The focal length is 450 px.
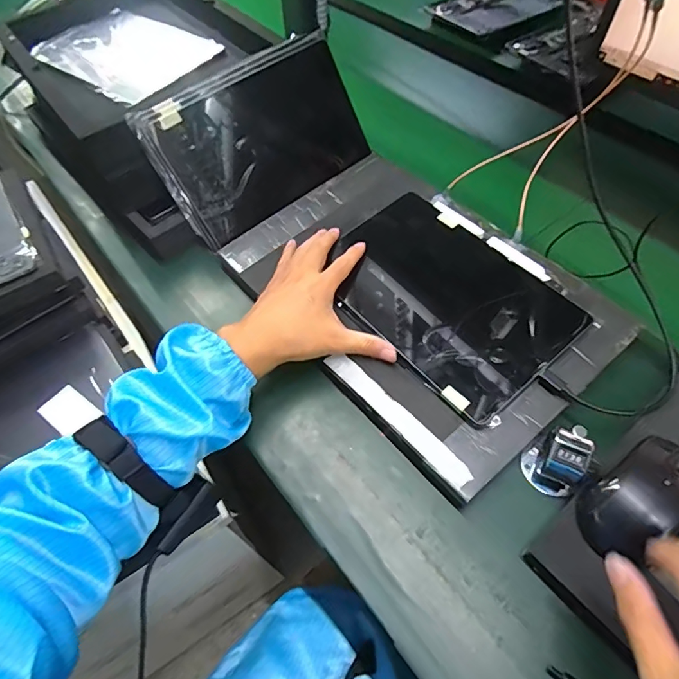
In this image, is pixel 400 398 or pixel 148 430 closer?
pixel 148 430

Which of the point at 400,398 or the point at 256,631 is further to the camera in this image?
the point at 256,631

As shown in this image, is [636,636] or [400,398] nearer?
[636,636]

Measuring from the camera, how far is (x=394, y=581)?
36.2cm

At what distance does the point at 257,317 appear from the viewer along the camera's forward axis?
16.60 inches

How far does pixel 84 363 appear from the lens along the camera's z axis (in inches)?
23.99

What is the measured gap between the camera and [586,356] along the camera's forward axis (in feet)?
1.405

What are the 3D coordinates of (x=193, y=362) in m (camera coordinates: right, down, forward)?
(-0.123, 0.019, 0.381)

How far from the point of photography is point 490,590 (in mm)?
356

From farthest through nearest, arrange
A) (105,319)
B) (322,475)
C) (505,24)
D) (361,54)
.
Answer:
(361,54) → (505,24) → (105,319) → (322,475)

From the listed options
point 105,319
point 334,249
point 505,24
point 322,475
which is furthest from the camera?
point 505,24

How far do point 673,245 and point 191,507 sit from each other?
782 millimetres

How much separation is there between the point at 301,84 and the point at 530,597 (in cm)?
58.9

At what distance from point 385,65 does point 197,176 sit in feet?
2.044

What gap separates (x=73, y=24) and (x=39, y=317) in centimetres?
47.6

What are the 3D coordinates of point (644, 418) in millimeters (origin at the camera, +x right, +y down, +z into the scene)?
(265, 68, 394)

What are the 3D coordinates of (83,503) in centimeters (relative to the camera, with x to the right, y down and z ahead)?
(-18.3, 11.7, 32.4)

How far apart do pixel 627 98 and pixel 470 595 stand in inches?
27.10

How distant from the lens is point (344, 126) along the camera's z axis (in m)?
0.595

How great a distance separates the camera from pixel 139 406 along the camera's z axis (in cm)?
35.4

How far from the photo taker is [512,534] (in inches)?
14.88

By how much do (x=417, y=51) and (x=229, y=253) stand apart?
2.250ft

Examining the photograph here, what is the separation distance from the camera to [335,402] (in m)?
0.449
